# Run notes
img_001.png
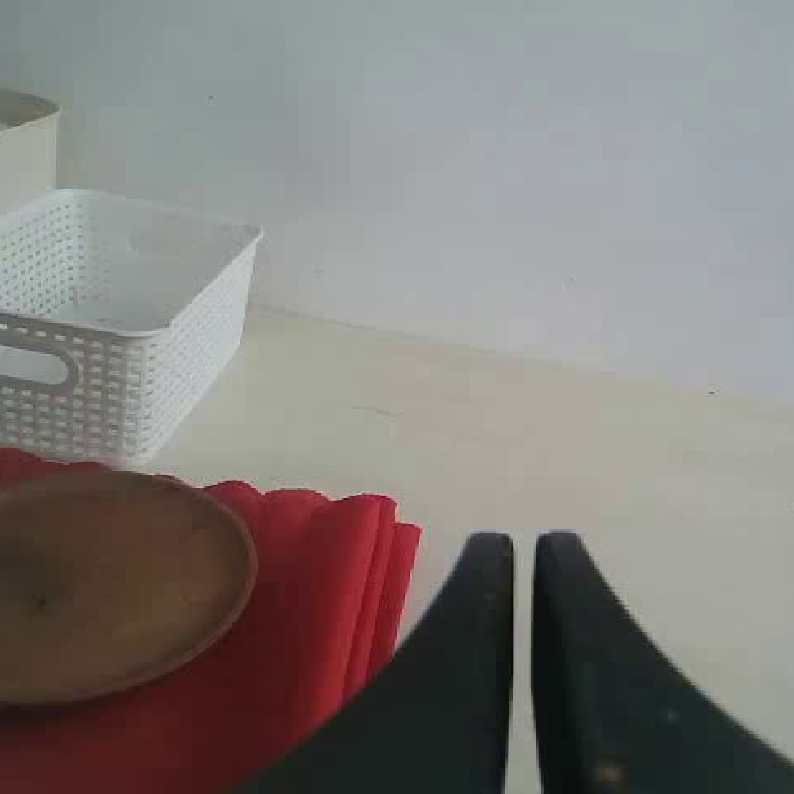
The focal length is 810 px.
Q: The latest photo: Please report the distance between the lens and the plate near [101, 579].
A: 367 mm.
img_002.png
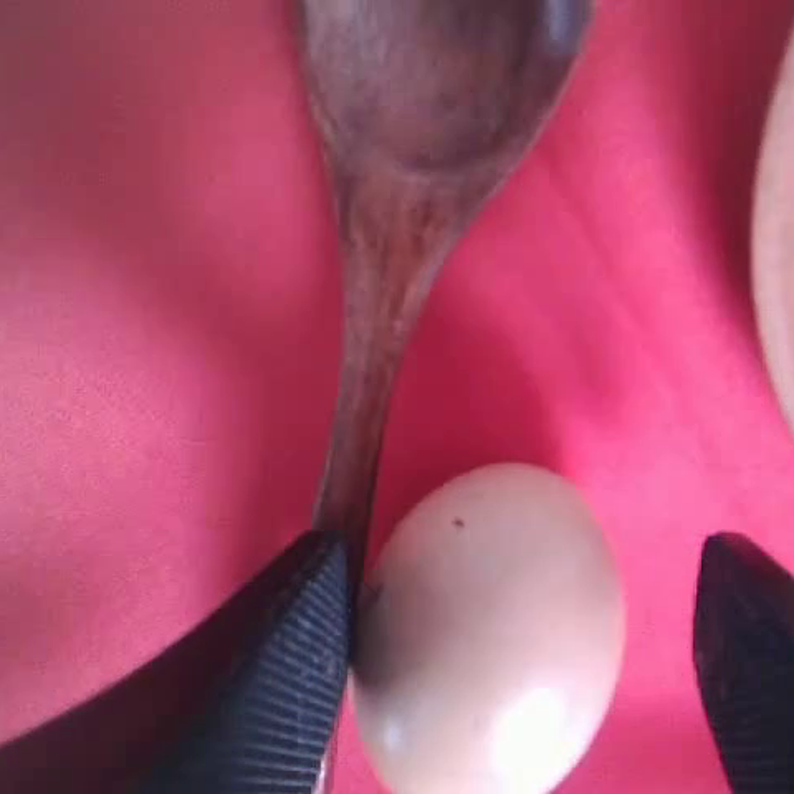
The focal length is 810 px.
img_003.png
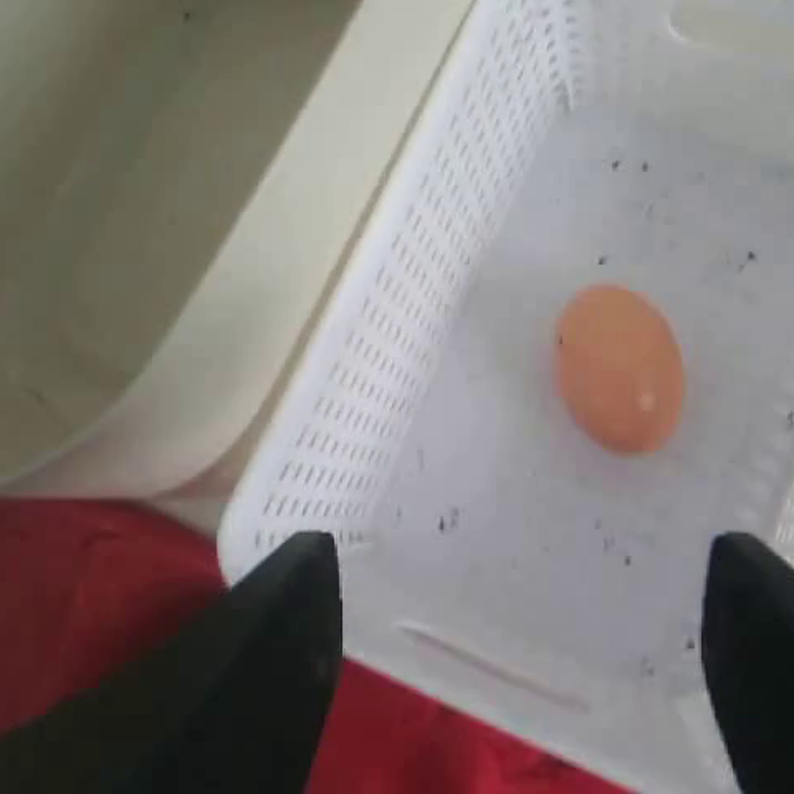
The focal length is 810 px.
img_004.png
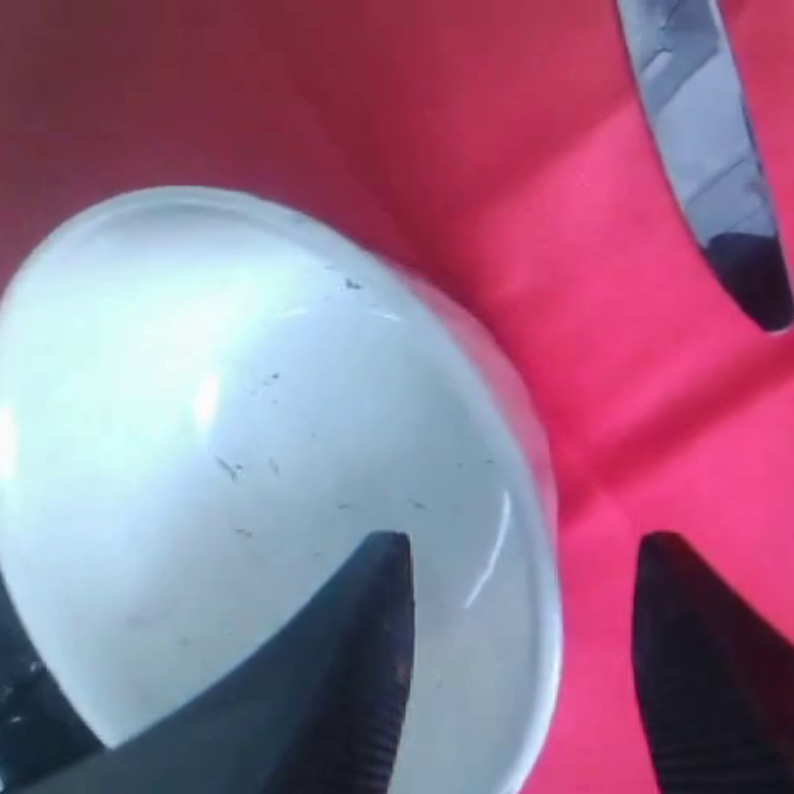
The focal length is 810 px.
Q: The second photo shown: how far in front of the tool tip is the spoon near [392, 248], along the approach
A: 18 mm.
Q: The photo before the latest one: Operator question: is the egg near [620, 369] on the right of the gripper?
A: Yes.
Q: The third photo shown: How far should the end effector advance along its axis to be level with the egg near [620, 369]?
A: 161 mm.
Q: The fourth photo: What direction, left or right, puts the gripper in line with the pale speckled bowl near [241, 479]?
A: Left.
